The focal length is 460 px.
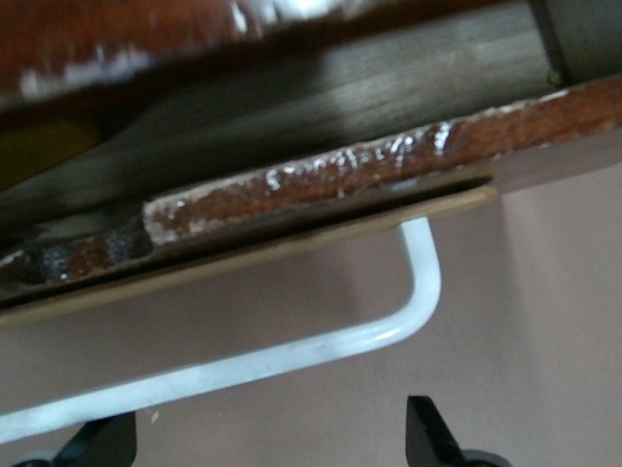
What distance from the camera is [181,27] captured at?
0.07 m

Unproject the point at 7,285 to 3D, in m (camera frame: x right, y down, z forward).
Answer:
(-0.064, 0.011, 0.095)

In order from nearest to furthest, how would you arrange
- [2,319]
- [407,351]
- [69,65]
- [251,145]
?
[69,65]
[2,319]
[251,145]
[407,351]

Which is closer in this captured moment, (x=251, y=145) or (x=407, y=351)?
(x=251, y=145)

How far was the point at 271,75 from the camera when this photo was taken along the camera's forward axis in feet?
0.35

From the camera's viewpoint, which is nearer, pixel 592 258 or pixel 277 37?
pixel 277 37

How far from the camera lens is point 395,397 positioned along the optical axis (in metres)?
0.27

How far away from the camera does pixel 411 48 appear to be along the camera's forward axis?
14.7 cm

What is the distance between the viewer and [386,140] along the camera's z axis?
0.09 metres

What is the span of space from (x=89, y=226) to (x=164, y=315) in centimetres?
18.3

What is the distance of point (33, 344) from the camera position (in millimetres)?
275

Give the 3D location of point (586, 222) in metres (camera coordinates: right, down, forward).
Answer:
(0.167, -0.006, 0.280)

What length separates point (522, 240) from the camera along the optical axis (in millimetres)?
280

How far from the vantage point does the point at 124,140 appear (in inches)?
4.81

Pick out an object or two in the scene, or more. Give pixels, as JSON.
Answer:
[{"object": "handle bar", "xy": [273, 355]}]

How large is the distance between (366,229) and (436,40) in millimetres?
73

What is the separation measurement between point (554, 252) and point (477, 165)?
21.7cm

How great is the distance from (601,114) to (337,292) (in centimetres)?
19.9
